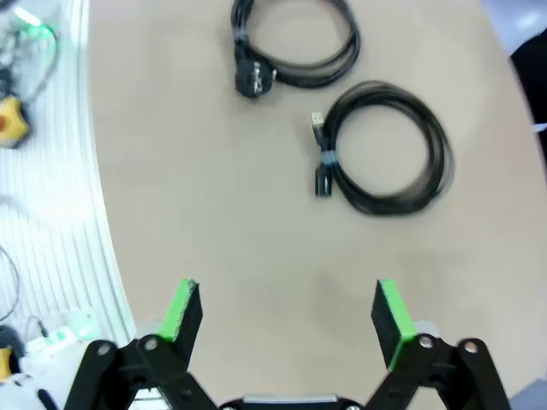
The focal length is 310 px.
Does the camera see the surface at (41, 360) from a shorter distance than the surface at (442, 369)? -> no
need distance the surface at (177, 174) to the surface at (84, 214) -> 27.6 centimetres
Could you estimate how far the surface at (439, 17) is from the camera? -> 34.1 centimetres
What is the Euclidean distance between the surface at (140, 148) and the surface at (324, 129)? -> 20.9 centimetres
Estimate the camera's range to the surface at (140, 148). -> 33.5 centimetres
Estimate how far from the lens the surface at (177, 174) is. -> 33.3 centimetres
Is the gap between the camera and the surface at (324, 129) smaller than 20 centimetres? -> no
